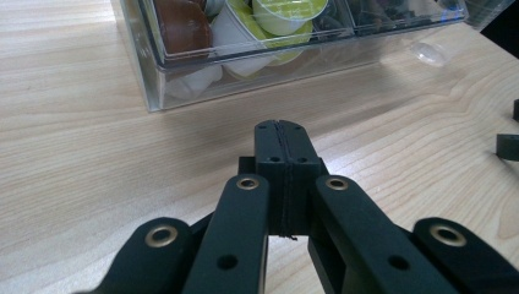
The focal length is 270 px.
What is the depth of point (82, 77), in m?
0.215
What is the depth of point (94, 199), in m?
0.164
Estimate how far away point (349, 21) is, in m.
0.179
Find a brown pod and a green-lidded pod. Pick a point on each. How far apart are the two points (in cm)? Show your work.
Brown pod: at (185, 25), depth ≈ 14.5 cm
Green-lidded pod: at (288, 14), depth ≈ 16.3 cm
Difference in the image plane ≈ 6.0 cm
Depth difference = 16.3 - 14.5 = 1.8 cm
Straight-line distance = √(difference in the image plane² + depth difference²) = √(6.0² + 1.8²) = 6.3 cm
